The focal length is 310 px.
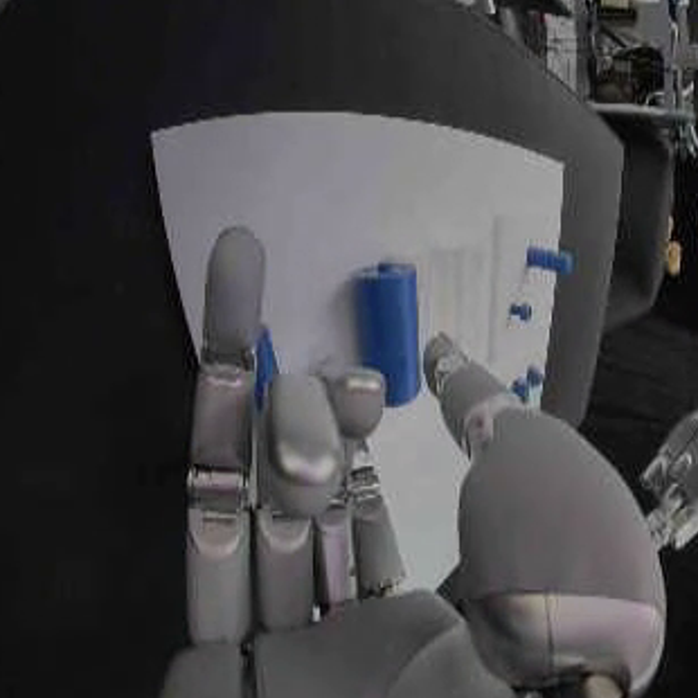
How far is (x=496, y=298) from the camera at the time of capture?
0.244 meters

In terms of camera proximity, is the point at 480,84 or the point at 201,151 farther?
the point at 480,84

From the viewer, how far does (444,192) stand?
7.47 inches

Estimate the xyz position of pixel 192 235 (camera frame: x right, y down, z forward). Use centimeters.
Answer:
(-6.6, -4.0, 12.0)

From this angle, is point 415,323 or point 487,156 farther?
point 487,156

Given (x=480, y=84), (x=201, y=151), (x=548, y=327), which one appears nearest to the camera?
(x=201, y=151)

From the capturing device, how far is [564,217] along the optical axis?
30.8 centimetres

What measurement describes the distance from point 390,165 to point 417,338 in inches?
3.22

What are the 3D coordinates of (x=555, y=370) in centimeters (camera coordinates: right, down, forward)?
(32.2, 1.7, 40.5)

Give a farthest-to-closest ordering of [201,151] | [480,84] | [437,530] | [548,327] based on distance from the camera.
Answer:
[548,327] → [437,530] → [480,84] → [201,151]

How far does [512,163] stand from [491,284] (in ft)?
0.298

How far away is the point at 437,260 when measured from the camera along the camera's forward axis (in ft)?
0.647

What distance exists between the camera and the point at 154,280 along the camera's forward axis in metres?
0.119

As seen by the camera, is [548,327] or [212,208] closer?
[212,208]

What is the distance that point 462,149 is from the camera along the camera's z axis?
0.191 metres

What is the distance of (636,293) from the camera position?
992 mm

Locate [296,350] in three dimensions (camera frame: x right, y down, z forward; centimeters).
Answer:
(-2.7, 0.0, 15.8)

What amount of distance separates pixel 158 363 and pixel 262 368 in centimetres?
5.0

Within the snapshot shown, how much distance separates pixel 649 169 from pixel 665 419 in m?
1.091

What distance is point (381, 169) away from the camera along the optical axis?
0.532 ft

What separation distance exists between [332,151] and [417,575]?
0.304 meters

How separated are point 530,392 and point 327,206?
299mm

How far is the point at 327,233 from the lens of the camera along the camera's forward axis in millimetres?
153
